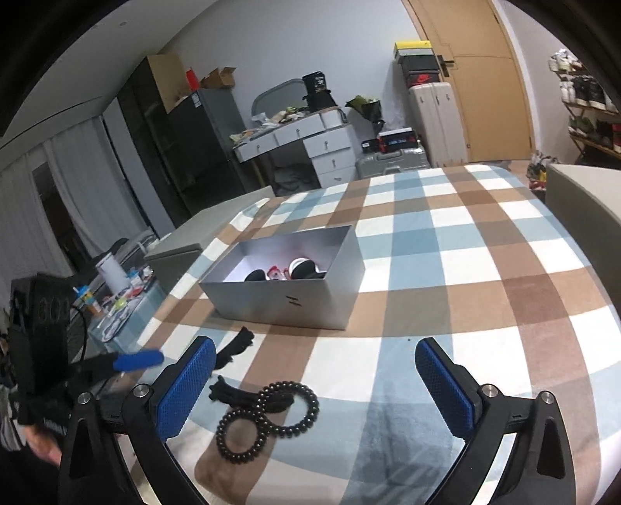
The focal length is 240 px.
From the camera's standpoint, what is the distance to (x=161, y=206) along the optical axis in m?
2.419

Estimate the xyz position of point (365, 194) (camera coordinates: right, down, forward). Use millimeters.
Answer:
(107, -166, 506)

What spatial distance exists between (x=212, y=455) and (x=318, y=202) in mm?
536

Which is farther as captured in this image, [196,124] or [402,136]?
[196,124]

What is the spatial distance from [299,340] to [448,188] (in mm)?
398

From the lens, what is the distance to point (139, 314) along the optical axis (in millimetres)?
709

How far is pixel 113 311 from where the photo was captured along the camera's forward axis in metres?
0.752

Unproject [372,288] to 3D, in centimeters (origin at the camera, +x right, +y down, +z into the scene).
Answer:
(6.1, 2.1, 25.8)

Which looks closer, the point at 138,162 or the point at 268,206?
the point at 268,206

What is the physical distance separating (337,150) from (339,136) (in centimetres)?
11.0

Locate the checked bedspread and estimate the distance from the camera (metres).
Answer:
(446, 268), 0.238 metres

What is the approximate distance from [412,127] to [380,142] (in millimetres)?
679

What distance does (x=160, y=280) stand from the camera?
743 millimetres

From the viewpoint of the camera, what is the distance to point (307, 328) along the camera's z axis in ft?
0.795

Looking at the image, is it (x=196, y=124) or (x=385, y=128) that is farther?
(x=196, y=124)

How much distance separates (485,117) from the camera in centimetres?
136.0

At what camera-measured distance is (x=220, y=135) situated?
1706 millimetres

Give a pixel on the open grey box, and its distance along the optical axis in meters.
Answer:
(287, 307), 0.232 meters

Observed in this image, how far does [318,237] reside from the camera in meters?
0.284
